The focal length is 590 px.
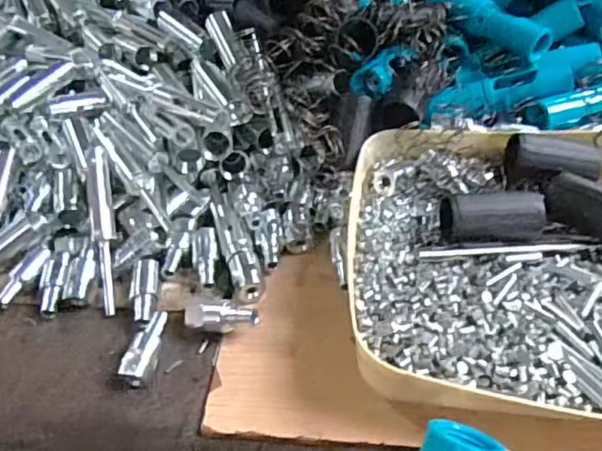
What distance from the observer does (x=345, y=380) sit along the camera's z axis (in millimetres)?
371

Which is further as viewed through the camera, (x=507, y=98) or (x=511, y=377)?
(x=507, y=98)

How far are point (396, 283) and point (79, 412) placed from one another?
22.1 cm

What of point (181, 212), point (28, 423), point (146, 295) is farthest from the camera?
point (181, 212)

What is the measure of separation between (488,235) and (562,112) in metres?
0.147

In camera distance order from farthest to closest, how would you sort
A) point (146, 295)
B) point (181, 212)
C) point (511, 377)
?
1. point (181, 212)
2. point (146, 295)
3. point (511, 377)

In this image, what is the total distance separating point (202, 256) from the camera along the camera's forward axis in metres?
0.446

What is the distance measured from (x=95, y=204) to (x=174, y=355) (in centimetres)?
13.5

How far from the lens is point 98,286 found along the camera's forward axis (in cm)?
43.9

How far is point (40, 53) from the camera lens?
612 millimetres

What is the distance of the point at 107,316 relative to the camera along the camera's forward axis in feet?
1.407

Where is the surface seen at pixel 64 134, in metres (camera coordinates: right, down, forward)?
(-0.204, -0.079, 0.503)

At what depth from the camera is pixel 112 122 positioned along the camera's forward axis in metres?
0.493

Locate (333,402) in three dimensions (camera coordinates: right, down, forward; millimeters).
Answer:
(20, 110, 363)

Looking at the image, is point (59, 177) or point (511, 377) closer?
point (511, 377)

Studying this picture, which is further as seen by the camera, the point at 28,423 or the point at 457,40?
the point at 457,40

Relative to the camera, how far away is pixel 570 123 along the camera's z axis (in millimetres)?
467

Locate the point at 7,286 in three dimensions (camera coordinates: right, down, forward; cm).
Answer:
(-22.0, 4.5, 43.9)

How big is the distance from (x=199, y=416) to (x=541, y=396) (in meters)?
0.201

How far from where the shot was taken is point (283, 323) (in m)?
0.404

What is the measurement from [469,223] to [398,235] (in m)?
0.049

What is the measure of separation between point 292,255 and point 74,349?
0.558 feet

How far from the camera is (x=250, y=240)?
1.459 feet
